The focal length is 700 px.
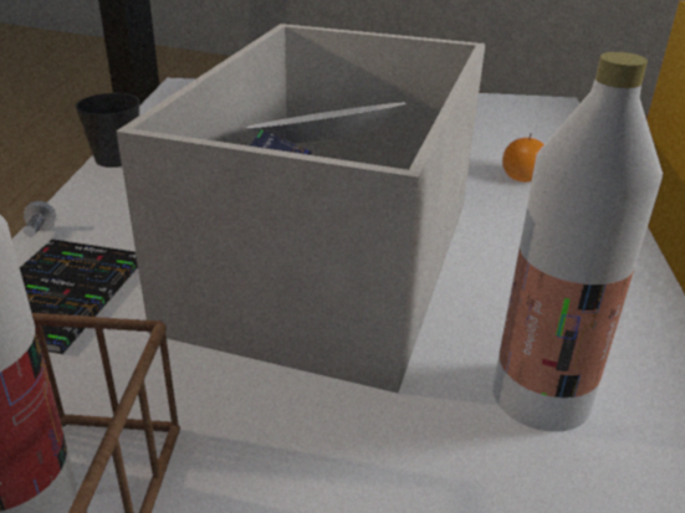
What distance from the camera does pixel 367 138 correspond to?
0.930 m

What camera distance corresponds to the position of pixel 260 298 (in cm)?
63.4

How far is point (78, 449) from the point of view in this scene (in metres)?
0.575

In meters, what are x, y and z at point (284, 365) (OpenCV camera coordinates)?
(-0.056, 0.105, 0.668)

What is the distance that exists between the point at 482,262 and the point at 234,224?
1.156 ft

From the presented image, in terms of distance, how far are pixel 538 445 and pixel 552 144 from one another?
0.255m

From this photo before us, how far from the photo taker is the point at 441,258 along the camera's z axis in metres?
0.802

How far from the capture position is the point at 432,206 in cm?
63.2

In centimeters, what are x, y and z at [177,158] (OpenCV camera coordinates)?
(-13.9, -8.2, 58.1)

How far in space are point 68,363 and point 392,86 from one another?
19.89 inches

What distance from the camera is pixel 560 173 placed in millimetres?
498

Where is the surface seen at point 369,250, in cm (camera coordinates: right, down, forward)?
(2.2, -0.5, 57.1)

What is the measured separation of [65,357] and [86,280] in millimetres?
118

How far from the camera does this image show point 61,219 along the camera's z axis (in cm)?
89.6

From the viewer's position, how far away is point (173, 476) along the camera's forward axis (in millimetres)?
555

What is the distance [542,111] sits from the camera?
1266mm

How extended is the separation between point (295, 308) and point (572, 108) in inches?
33.78
